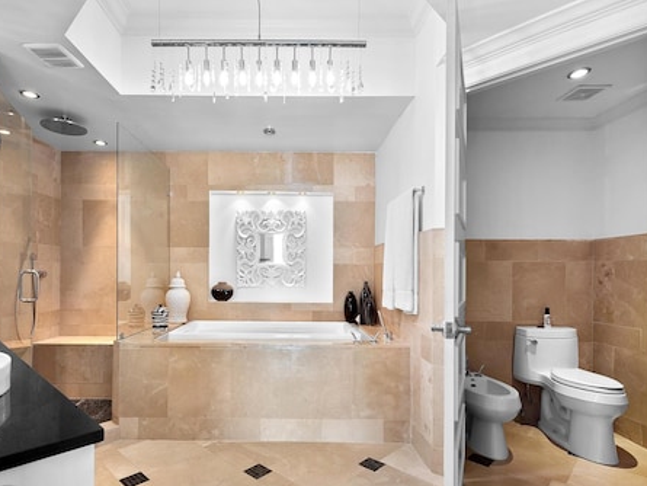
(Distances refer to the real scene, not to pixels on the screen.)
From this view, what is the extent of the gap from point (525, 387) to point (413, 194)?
1763 mm

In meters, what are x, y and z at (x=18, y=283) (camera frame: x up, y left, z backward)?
(-0.29, 2.22, -2.52)

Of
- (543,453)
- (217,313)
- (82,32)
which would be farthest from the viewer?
(217,313)

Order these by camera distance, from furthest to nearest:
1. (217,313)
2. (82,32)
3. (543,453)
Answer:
1. (217,313)
2. (543,453)
3. (82,32)

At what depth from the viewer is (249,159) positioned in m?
3.61

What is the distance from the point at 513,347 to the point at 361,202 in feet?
5.75

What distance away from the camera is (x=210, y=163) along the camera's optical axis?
3.58 meters

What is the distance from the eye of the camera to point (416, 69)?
8.27 feet

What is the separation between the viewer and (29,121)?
110 inches

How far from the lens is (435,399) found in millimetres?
2094

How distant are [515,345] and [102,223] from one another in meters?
3.73

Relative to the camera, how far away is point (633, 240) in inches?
109

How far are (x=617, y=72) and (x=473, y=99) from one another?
74 cm

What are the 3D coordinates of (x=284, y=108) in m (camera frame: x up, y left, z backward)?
(0.93, 0.29, -2.68)

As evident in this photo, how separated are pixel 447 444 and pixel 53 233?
364cm

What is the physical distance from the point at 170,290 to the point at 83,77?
1839 mm

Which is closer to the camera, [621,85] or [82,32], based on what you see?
[82,32]

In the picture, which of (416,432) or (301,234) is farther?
(301,234)

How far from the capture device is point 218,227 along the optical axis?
357 centimetres

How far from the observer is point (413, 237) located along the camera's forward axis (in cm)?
244

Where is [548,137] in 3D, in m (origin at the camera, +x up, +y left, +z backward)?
(0.80, -1.72, -3.11)

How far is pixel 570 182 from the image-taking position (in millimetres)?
3086

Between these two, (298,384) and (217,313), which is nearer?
(298,384)
